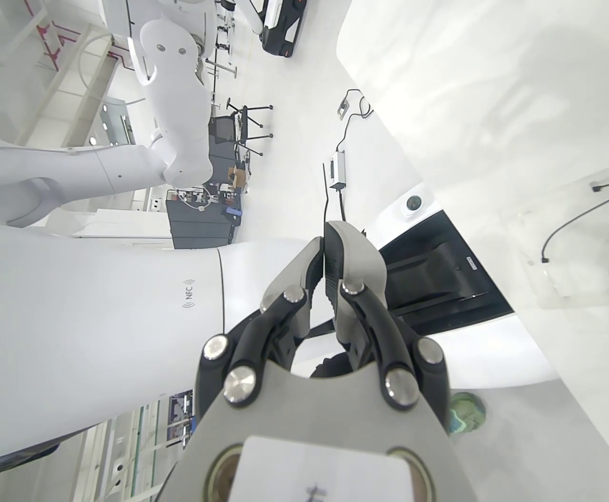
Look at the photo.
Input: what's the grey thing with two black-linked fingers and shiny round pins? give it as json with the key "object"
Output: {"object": "robot gripper"}
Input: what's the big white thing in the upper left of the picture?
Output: a robot arm
Input: Checking: how far is the point at [336, 169] from my camera right now? (Unit: centimetres) A rough figure will do.
Output: 155
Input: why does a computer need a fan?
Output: it blows hot air away so the parts inside don't overheat.
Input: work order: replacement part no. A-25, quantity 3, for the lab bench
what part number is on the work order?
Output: the part number is A-25.
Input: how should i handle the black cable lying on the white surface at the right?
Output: gently, without kinking or yanking it
